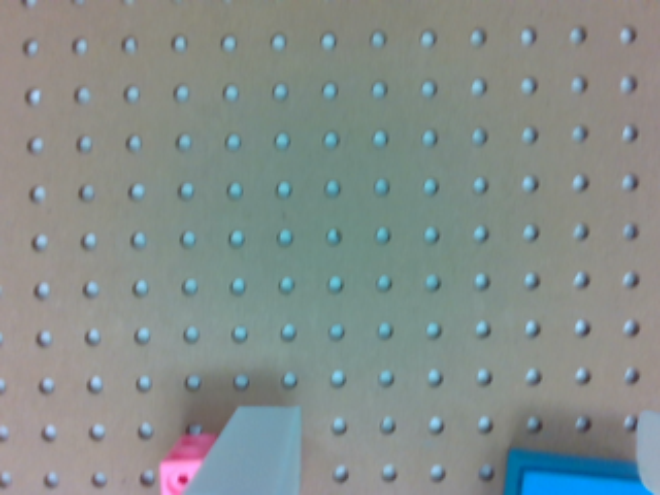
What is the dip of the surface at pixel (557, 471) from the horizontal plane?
89 degrees.
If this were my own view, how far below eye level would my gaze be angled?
87 degrees.
